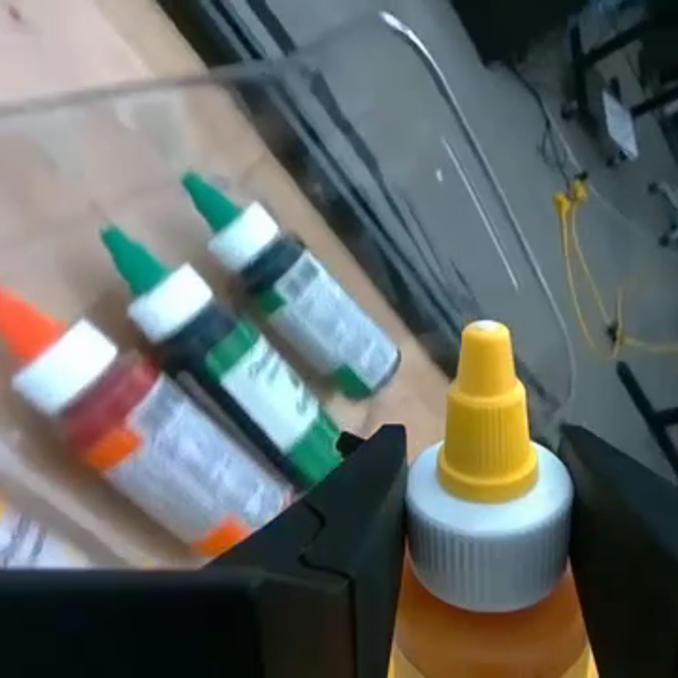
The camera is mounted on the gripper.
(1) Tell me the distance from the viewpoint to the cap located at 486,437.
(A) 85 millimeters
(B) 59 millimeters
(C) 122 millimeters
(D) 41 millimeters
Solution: (A) 85 millimeters
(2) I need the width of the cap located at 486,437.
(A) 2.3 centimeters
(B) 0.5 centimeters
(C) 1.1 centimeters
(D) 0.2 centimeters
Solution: (A) 2.3 centimeters
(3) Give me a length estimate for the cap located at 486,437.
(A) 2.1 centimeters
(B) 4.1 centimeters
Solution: (B) 4.1 centimeters
